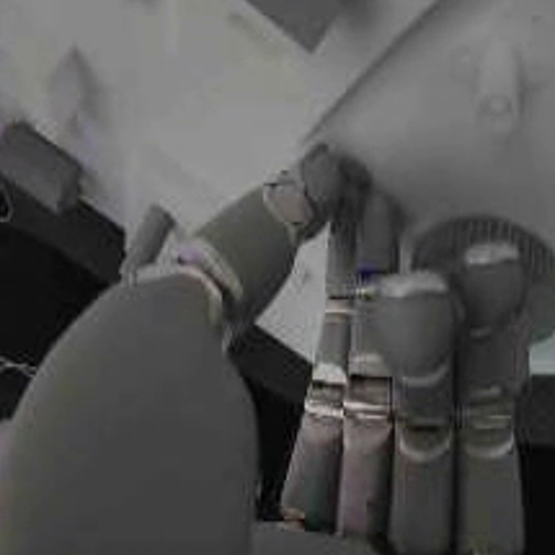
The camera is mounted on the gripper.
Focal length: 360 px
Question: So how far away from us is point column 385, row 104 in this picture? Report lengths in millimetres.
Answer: Looks like 93 mm.

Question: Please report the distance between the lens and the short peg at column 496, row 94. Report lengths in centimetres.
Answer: Estimated at 6.0 cm.

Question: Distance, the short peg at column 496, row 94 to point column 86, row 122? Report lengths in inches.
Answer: Around 7.4 in, point to point.

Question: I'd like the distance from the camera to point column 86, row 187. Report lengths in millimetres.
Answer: Its depth is about 240 mm.

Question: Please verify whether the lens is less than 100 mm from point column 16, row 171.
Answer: No

